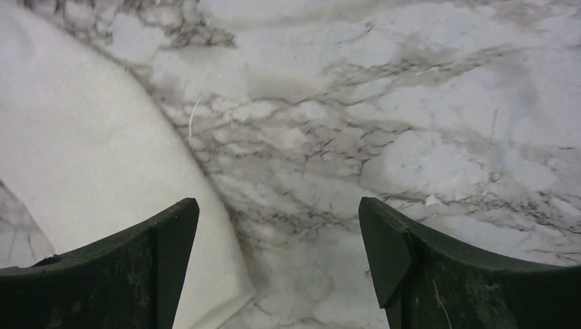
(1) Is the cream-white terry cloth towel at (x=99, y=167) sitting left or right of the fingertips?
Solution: Left for the cream-white terry cloth towel at (x=99, y=167).
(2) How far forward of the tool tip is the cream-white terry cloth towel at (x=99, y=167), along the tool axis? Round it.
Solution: Estimated 4 in.
